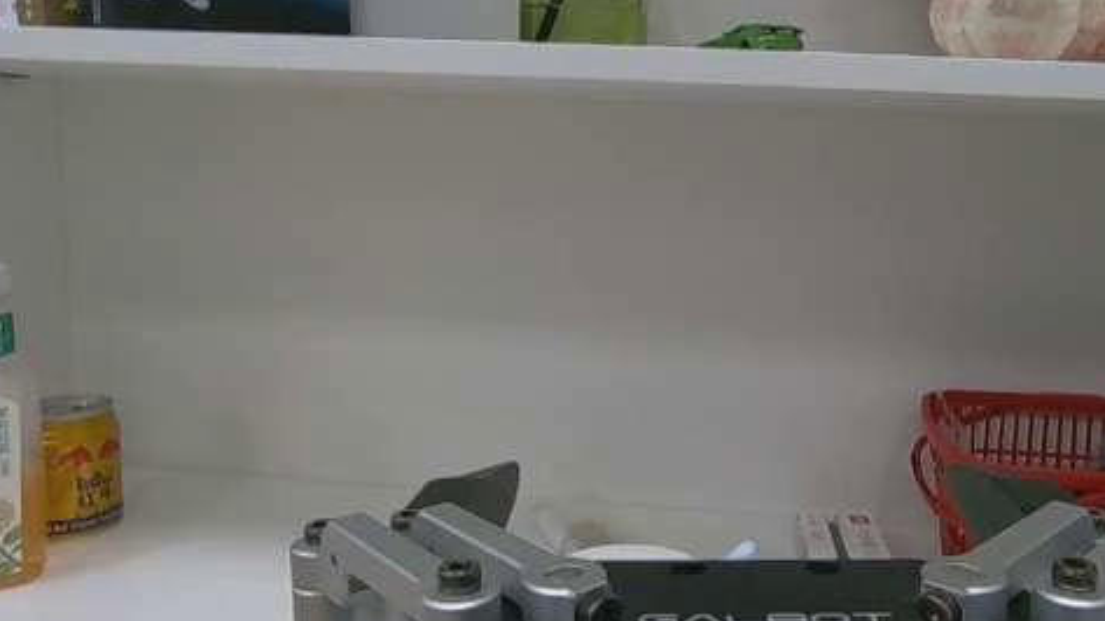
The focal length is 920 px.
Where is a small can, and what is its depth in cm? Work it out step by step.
Location: (85, 463)
Edges: (80, 395), (86, 528)
Apparent size = sqrt((86 - 80)**2 + (528 - 395)**2) = 133 px
Physical size ~ 9.5 cm
Depth = focal length * physical size / apparent size = 920 * 9.5 / 133 = 65.7 cm
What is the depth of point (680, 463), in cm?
74.8
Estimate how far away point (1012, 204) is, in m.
0.698
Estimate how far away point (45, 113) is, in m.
0.740
